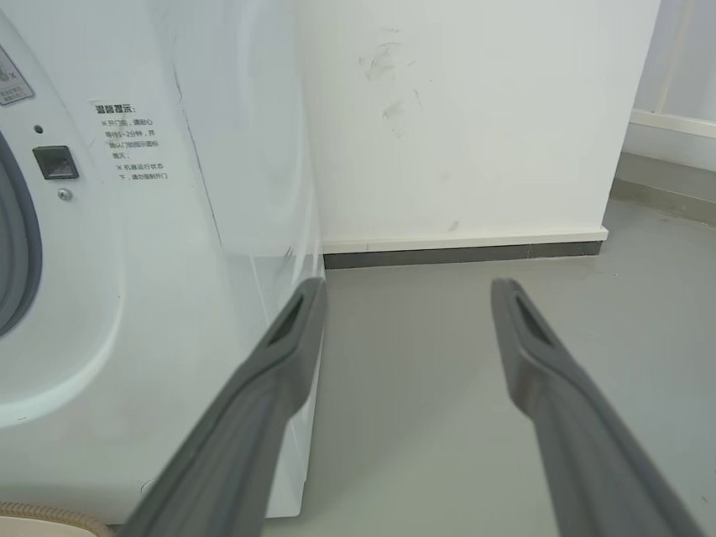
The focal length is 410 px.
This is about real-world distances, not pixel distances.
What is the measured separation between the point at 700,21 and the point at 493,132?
0.88 m

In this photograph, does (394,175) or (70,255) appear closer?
(70,255)

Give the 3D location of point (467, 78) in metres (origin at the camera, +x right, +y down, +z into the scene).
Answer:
(0.217, -0.379, 0.806)

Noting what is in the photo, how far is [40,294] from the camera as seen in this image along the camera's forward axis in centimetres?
36.5

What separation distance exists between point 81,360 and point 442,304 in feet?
2.17

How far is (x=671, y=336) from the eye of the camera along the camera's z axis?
29.81 inches

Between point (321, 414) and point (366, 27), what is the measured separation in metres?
0.70

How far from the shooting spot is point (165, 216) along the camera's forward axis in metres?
0.30

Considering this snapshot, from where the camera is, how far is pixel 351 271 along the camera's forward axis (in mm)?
1038

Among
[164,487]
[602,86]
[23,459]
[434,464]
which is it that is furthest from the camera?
[602,86]

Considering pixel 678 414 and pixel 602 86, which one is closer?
pixel 678 414

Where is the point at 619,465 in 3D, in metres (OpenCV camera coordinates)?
(0.042, 0.032, 0.062)

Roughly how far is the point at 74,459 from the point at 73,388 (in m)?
0.11

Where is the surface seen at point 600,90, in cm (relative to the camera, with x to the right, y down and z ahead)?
(49.9, -37.0, 80.2)

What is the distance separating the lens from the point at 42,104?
0.910 ft

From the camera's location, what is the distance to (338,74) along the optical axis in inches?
32.11

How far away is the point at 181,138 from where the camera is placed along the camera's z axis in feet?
0.88

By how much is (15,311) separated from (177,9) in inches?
11.40

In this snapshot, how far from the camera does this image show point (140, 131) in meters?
0.27

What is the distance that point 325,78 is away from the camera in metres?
0.82

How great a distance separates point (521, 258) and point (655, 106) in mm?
836

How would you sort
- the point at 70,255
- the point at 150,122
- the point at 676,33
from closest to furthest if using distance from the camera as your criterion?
the point at 150,122 < the point at 70,255 < the point at 676,33

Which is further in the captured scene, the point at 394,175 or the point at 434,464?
the point at 394,175
